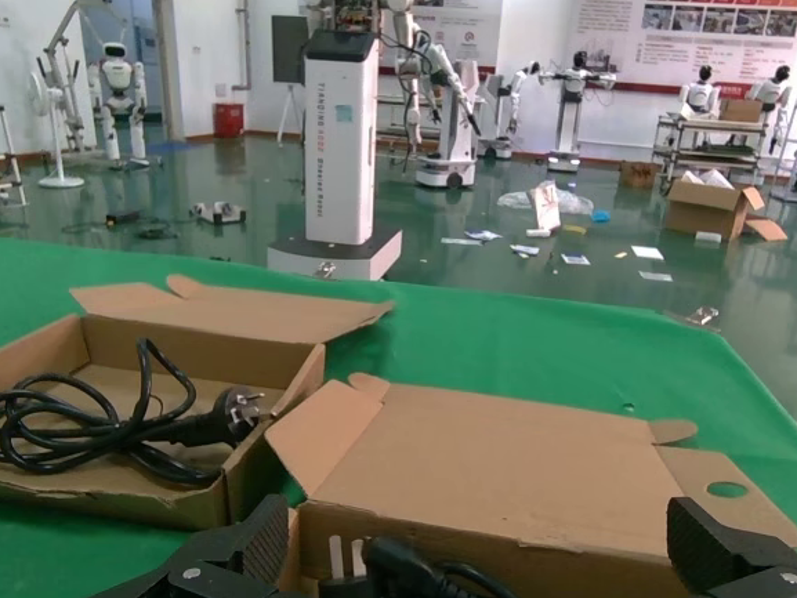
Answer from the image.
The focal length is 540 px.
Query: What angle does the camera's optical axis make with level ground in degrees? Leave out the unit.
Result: 20
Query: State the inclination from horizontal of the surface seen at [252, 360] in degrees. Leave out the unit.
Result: 86
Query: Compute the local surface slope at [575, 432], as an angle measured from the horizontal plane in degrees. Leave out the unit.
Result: 9
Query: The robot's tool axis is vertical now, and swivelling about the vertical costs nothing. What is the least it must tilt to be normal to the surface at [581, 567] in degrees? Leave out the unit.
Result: 79
